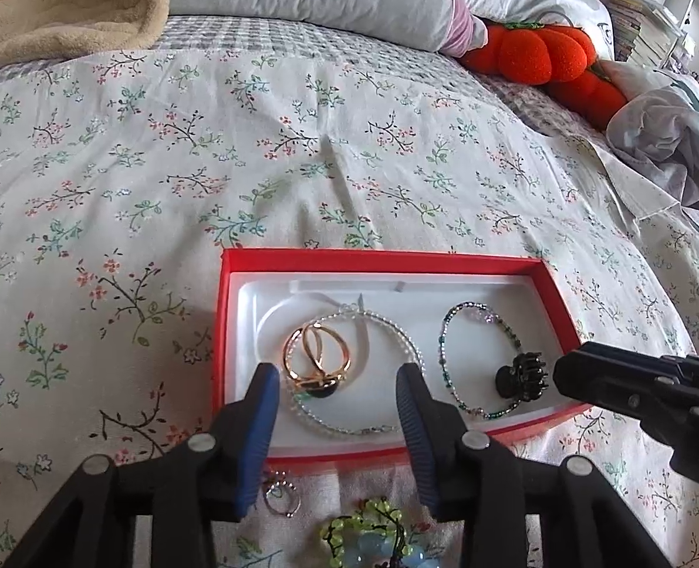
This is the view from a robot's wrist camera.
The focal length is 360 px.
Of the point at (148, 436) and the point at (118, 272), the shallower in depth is the point at (148, 436).
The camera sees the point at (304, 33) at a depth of 18.8 in.
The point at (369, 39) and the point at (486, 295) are 23.6 in apart.
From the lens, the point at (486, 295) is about 7.4 in away.
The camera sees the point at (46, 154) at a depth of 9.4 in.
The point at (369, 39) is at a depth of 22.3 in.
